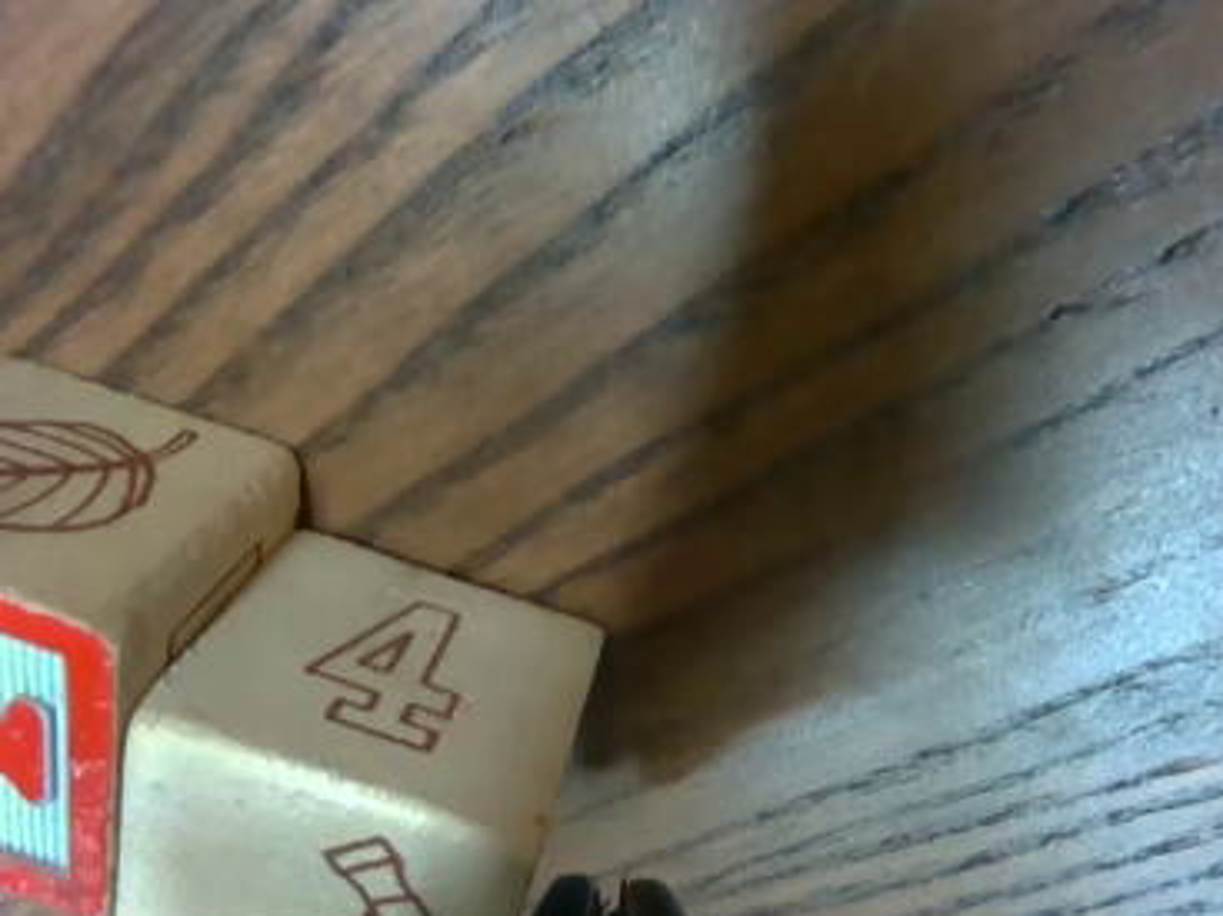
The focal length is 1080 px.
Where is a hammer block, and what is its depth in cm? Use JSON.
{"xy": [358, 724], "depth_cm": 8.0}
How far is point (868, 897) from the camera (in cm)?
11.0
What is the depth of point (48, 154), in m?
0.089
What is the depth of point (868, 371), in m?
0.085
